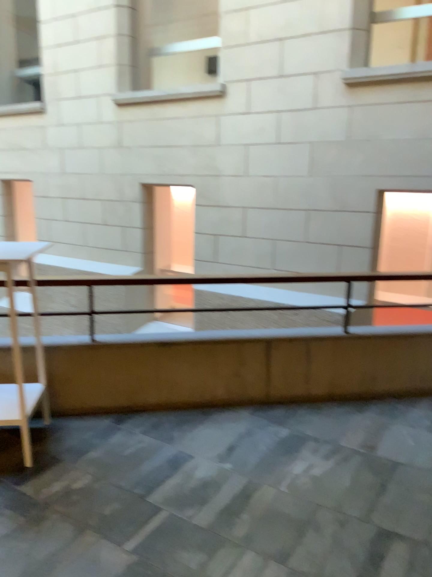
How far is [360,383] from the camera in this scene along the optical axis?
11.8 feet

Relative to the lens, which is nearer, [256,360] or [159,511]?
[159,511]

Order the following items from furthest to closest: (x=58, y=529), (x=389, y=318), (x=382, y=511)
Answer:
1. (x=389, y=318)
2. (x=382, y=511)
3. (x=58, y=529)

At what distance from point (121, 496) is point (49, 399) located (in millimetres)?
1073

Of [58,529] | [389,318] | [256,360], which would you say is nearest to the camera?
[58,529]

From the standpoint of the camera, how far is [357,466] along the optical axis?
8.85 ft

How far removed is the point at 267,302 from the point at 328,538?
164cm

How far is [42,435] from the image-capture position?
9.65 feet

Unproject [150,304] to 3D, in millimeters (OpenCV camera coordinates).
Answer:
(-444, 152, 3295)

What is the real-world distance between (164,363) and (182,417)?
383mm

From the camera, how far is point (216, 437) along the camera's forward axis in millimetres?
2953

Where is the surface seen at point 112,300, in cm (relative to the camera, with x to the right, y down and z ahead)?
(-70, 12, 324)

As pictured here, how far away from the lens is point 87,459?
106 inches

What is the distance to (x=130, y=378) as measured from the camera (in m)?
3.29

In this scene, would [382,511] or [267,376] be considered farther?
[267,376]

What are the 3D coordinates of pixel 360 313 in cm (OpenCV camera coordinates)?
(111, 24, 368)

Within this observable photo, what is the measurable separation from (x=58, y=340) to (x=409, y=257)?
264 cm

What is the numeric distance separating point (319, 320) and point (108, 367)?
5.17 feet

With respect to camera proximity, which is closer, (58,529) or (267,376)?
(58,529)

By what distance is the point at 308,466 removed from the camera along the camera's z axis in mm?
2686

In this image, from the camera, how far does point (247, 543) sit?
2.12m

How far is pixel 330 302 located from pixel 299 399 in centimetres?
75

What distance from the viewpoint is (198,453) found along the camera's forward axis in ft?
9.12
